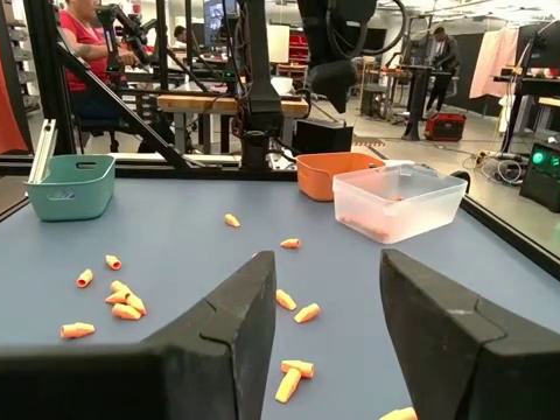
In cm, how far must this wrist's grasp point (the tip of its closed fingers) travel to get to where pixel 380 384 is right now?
22.8

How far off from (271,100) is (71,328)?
20.23 inches

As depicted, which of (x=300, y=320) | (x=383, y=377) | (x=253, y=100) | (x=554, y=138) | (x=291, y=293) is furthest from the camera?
(x=554, y=138)

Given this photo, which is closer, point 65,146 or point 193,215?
point 193,215

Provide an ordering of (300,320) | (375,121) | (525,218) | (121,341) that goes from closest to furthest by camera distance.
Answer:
(121,341)
(300,320)
(525,218)
(375,121)

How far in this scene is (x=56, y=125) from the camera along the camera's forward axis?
689 millimetres

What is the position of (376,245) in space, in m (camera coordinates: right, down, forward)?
(0.131, 0.048, 0.511)

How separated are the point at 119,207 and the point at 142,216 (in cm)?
5.8

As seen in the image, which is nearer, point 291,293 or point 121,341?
point 121,341

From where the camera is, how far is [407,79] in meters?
4.602

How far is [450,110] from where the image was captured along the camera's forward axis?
15.537 feet

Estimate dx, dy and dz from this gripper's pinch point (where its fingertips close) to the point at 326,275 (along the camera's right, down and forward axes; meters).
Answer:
(0.040, 0.058, 0.328)

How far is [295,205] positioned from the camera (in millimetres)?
637

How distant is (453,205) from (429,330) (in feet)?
1.819

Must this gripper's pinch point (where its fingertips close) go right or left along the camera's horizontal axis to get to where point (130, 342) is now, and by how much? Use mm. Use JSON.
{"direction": "left", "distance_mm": 141}

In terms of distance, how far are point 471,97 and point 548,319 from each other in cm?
439.1

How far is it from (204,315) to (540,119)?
458.1 centimetres

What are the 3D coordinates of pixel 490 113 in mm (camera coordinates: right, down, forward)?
(2529, -1155, 4455)

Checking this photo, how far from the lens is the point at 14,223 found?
1.745 ft

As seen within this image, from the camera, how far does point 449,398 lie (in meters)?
0.070

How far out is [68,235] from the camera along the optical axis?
0.505 m

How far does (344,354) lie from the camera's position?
0.322 metres

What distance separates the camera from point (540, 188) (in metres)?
3.150

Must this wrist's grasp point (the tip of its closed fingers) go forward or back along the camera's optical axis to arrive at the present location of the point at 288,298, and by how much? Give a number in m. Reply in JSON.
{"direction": "forward", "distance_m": 0.278}

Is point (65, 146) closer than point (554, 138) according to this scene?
Yes

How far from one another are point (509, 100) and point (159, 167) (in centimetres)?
387.7

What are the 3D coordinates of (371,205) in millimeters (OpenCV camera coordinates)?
(123, -6, 504)
